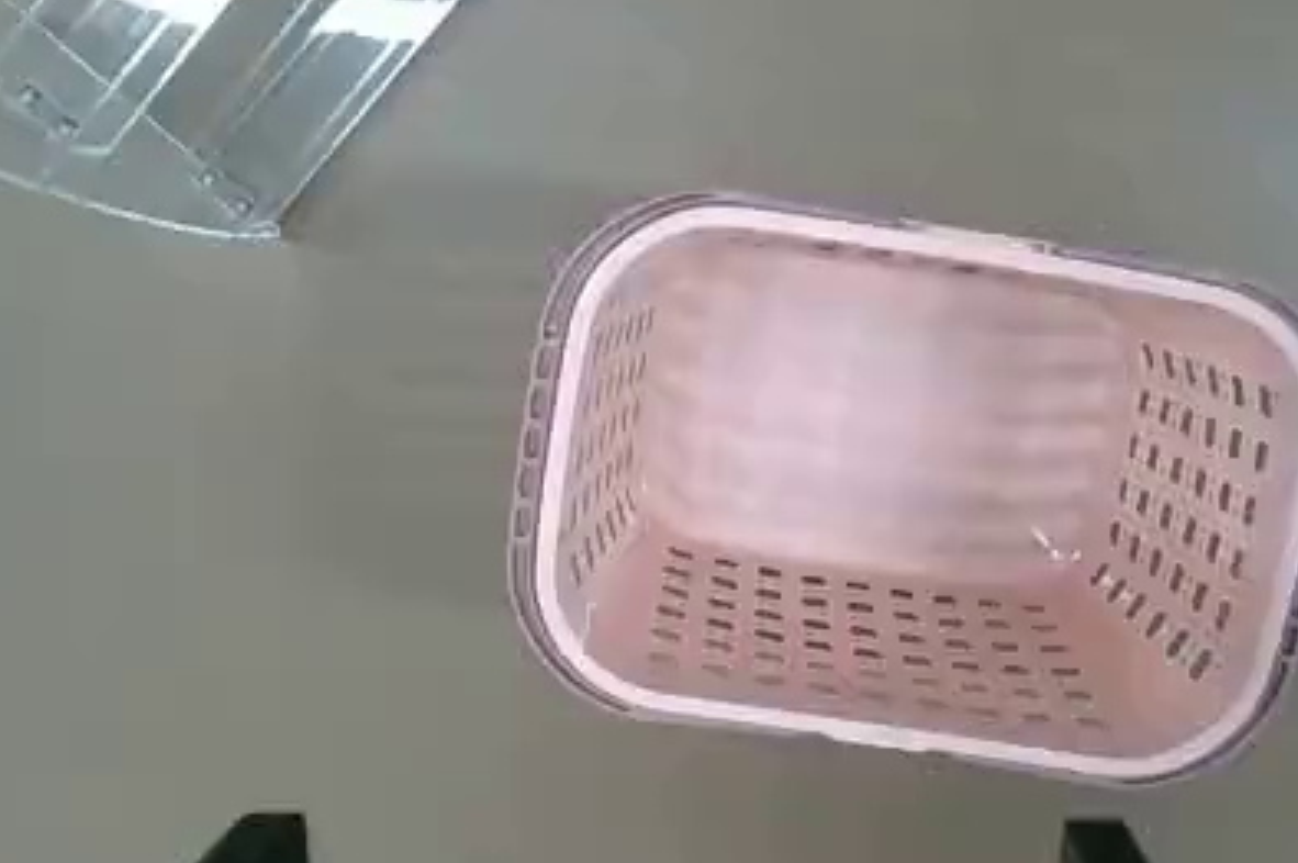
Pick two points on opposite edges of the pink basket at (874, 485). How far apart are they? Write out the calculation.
Actual span ≈ 19.9 cm
Opposite edges: (891, 747), (964, 231)
Apparent span = √((964 - 891)² + (747 - 231)²) = 521 px
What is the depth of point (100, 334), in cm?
62.8
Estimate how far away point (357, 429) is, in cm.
64.0
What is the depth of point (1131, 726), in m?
0.512
